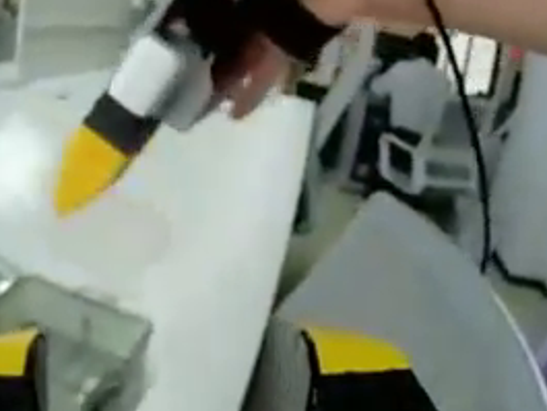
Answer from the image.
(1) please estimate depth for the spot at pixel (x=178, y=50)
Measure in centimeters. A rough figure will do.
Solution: 18 centimeters
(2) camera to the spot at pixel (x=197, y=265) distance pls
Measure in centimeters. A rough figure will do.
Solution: 50 centimeters
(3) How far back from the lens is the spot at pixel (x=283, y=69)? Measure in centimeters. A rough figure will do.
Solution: 25 centimeters
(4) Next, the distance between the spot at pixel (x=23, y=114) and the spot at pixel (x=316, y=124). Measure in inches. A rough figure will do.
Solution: 36 inches
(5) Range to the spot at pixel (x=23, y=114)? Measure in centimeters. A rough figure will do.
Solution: 87 centimeters
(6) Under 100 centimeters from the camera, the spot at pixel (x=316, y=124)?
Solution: no
